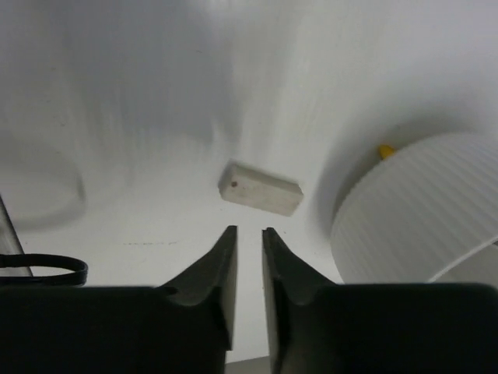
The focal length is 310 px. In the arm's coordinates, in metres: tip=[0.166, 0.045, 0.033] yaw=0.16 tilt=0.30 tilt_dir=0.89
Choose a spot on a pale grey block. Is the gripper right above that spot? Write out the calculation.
Pale grey block: at (244, 186)
Going straight down, the gripper lands at: (232, 180)
Offset right in the image ≈ 0.007 m
Offset up in the image ≈ -0.005 m
Image right, in the arm's axes = (cos(yaw), sin(yaw)) = (cos(0.16), sin(0.16)) = (0.987, 0.159)
Image up, in the arm's axes = (-sin(yaw), cos(yaw)) = (-0.159, 0.987)
Move = offset right * image right + offset up * image up = 0.007 * (0.987, 0.159) + (-0.005) * (-0.159, 0.987) = (0.008, -0.004) m
New position = tip + move = (0.166, 0.045) + (0.008, -0.004) = (0.174, 0.041) m
Distance to move = sqrt(0.008^2 + (-0.004)^2) = 0.009 m
Lined up (within 0.02 m)? 0.009 < 0.02, so yes
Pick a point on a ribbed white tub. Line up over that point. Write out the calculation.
Ribbed white tub: at (417, 221)
Going straight down, the gripper lands at: (232, 180)
Offset right in the image ≈ 0.088 m
Offset up in the image ≈ -0.001 m
Image right, in the arm's axes = (cos(yaw), sin(yaw)) = (cos(0.16), sin(0.16)) = (0.987, 0.159)
Image up, in the arm's axes = (-sin(yaw), cos(yaw)) = (-0.159, 0.987)
Move = offset right * image right + offset up * image up = 0.088 * (0.987, 0.159) + (-0.001) * (-0.159, 0.987) = (0.087, 0.013) m
New position = tip + move = (0.166, 0.045) + (0.087, 0.013) = (0.253, 0.058) m
Distance to move = sqrt(0.087^2 + 0.013^2) = 0.088 m
Lined up before the move (within 0.02 m)? 0.088 >= 0.02, so no
